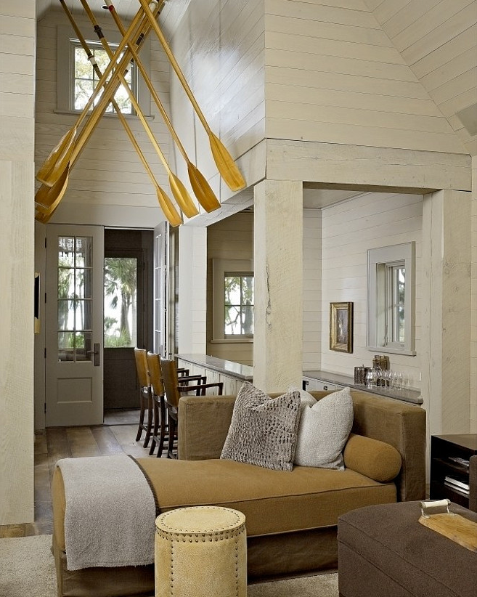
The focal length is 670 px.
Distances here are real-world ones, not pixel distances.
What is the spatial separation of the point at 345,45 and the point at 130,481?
10.3 feet

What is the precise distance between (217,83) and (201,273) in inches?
89.0

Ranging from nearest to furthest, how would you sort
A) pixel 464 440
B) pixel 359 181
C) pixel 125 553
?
pixel 125 553 < pixel 464 440 < pixel 359 181

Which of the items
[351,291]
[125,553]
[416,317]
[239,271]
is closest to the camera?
[125,553]

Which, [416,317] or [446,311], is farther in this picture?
[416,317]

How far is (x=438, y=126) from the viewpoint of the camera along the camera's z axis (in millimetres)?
4630

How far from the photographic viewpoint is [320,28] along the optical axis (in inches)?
174

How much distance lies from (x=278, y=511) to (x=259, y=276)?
1.78m

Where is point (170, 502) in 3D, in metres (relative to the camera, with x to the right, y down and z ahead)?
(-0.31, 0.91, 2.97)

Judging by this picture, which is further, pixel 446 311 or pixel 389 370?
pixel 389 370

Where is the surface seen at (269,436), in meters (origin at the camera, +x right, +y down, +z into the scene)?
(0.16, 0.72, 3.49)

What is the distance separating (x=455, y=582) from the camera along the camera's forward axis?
2.08m

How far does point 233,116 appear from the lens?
16.5 feet

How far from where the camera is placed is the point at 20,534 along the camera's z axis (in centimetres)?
379

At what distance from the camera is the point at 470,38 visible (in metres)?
3.88

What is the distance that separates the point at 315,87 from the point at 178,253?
9.99 feet

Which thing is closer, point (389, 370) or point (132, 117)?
point (389, 370)

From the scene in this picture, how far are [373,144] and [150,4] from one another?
209cm

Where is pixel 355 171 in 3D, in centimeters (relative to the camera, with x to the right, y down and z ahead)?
(79, -86, 449)

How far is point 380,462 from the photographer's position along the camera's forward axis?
10.9ft

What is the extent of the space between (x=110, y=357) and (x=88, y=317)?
1412 millimetres

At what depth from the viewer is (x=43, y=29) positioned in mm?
6954

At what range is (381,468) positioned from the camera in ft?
10.9
